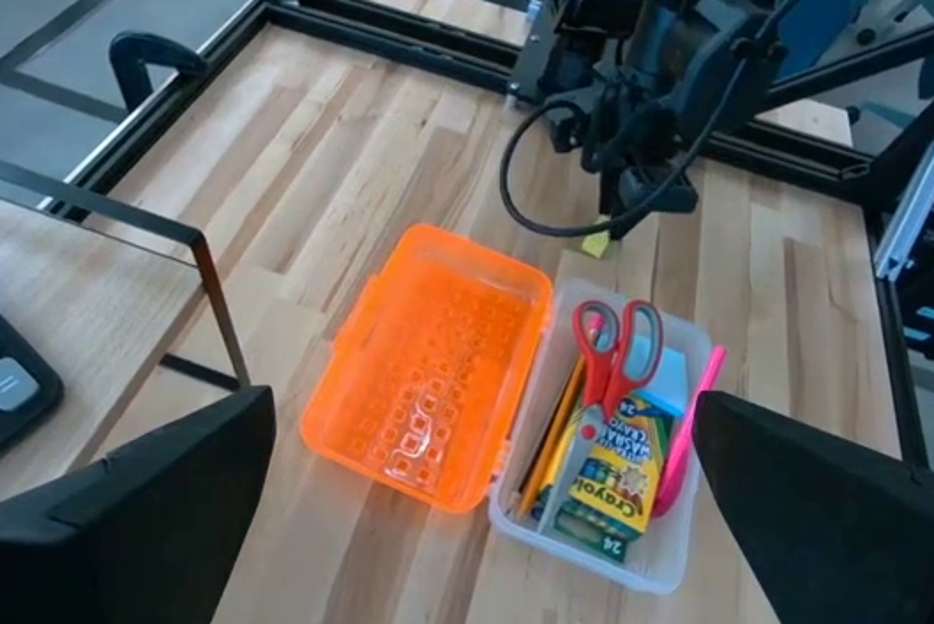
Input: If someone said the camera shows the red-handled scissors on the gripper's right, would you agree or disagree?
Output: agree
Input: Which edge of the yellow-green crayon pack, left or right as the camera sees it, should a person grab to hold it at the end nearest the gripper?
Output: left
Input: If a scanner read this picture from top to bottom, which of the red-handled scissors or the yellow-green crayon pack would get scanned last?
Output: the yellow-green crayon pack
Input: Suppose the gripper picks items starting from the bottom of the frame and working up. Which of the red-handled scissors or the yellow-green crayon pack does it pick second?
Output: the red-handled scissors
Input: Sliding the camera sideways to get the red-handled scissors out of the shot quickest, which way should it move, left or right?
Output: left
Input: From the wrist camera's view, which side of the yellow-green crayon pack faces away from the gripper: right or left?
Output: right
